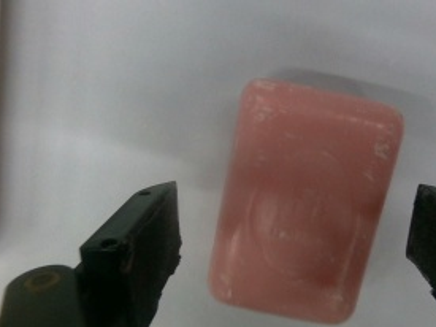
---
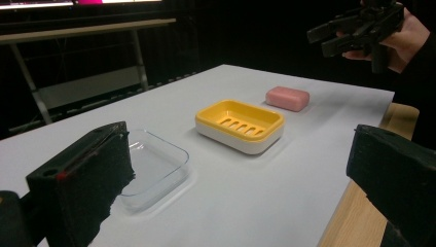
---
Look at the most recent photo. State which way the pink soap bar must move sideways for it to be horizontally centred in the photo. left
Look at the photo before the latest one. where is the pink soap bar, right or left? right
